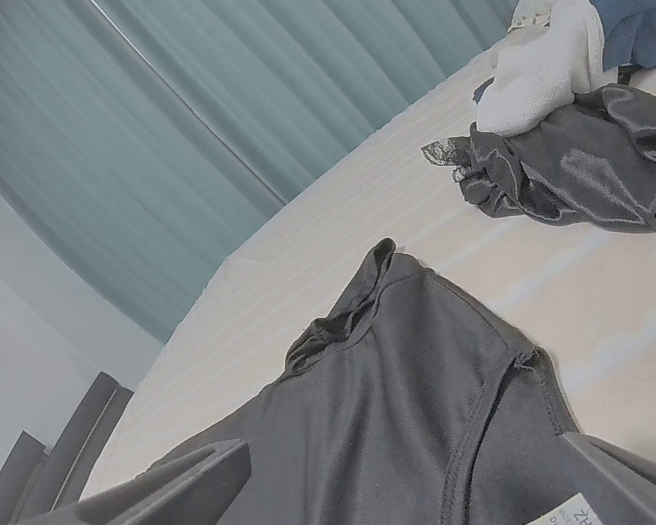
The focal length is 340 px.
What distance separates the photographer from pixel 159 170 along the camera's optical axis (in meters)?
1.778

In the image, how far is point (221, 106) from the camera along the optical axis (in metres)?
1.549

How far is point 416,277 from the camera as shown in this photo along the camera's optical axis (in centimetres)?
26.6

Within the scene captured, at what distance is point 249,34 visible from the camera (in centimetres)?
135.0

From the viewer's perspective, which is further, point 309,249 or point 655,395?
point 309,249

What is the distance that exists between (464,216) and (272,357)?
28.0cm

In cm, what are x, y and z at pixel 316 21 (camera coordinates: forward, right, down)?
(128.3, -8.4, -102.3)

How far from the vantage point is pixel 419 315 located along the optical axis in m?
0.238

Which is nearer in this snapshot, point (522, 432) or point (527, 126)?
point (522, 432)

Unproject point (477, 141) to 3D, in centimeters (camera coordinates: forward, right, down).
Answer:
(27.3, 13.0, -11.1)

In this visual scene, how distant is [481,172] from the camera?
280 mm

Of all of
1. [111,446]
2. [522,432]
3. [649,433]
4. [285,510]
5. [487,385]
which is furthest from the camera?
[111,446]

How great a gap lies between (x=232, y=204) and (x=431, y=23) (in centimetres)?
131.2

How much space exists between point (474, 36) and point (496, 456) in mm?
1613

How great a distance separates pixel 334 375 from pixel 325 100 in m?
1.444

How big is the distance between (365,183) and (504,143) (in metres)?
0.462

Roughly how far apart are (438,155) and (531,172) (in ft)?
0.346

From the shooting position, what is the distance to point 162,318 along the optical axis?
7.935 ft

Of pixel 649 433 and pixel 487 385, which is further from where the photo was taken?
pixel 487 385

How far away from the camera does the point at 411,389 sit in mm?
196

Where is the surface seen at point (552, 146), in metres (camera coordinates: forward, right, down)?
(0.210, 0.164, -0.090)

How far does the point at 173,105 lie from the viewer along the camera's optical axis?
1.574m

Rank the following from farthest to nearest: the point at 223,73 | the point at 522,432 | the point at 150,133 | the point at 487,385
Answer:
the point at 150,133 → the point at 223,73 → the point at 487,385 → the point at 522,432
